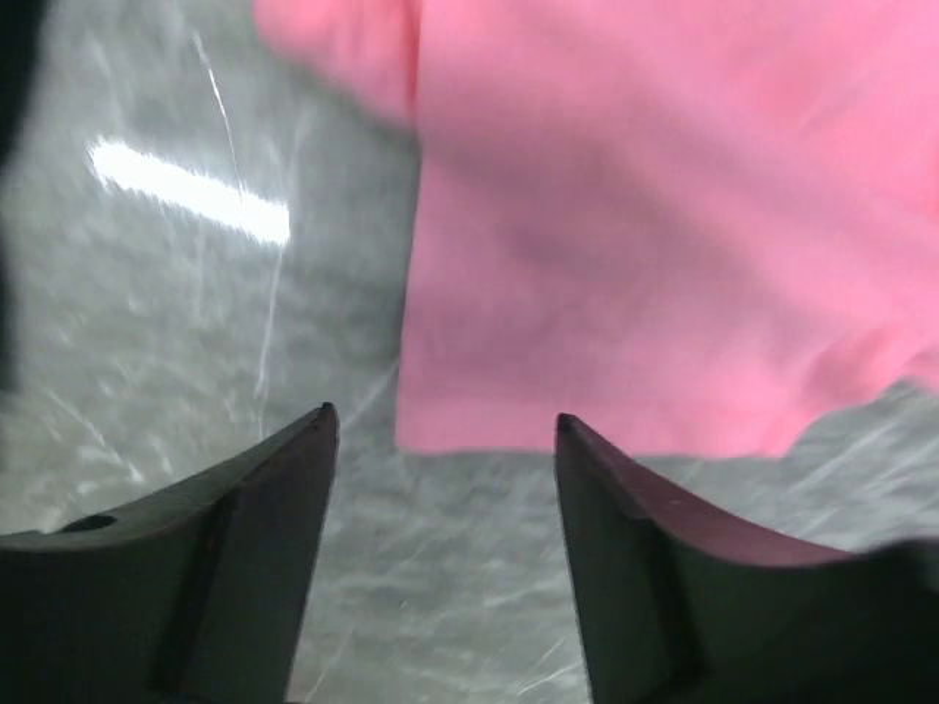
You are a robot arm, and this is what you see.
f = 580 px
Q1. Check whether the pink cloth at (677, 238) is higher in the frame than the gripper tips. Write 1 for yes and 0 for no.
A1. 1

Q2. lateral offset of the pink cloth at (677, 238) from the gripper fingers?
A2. 7.6cm right

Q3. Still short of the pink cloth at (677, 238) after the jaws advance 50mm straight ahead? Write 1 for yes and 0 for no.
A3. 1

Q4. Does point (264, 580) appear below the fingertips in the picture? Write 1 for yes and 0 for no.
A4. 1

